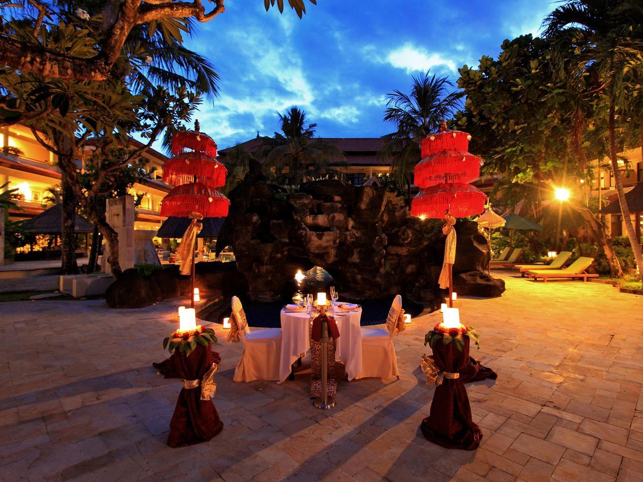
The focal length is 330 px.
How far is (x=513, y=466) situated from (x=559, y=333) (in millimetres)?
5426

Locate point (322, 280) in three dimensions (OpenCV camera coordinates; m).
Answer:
(0.05, 2.33, 19.03)

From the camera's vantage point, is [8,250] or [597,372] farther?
[8,250]

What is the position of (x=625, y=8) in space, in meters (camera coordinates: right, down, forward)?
(7.68, -5.88, 8.25)

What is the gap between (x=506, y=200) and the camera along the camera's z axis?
2247 centimetres

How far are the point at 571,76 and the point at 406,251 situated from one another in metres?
7.46

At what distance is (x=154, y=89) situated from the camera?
39.0ft

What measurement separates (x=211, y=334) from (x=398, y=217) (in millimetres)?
11243

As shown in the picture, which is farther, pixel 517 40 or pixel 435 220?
pixel 435 220

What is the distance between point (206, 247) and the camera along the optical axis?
30.1m

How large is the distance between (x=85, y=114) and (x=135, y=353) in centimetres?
425

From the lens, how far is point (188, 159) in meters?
5.04

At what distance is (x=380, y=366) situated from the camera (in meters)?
4.99

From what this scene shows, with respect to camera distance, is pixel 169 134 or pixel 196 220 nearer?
pixel 196 220

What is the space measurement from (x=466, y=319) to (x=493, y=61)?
666cm

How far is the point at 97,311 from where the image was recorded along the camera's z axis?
31.9 feet

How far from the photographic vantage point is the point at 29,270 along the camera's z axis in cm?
1736

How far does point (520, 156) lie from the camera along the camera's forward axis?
8773 mm

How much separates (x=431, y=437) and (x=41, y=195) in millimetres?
38503

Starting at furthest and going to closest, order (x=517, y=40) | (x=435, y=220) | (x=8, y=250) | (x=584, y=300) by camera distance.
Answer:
(x=8, y=250) > (x=435, y=220) > (x=584, y=300) > (x=517, y=40)

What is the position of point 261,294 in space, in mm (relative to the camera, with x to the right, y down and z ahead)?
(-2455, 2193, 13305)

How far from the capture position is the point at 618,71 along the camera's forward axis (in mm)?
8016

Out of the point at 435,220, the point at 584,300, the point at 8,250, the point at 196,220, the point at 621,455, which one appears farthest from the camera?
the point at 8,250
